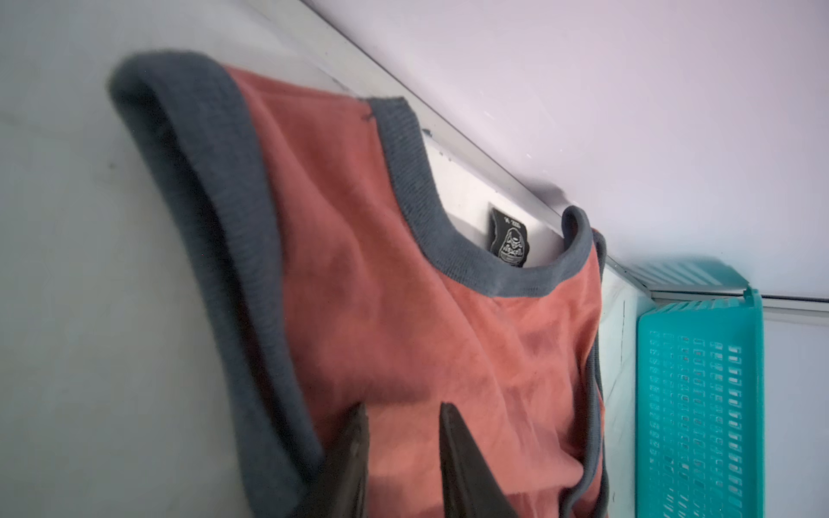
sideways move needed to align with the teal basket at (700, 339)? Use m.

0.316 m to the right

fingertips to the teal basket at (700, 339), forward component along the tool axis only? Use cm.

17.9 cm

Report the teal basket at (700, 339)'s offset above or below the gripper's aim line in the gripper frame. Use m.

0.129 m down

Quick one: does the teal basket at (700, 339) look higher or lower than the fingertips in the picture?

higher

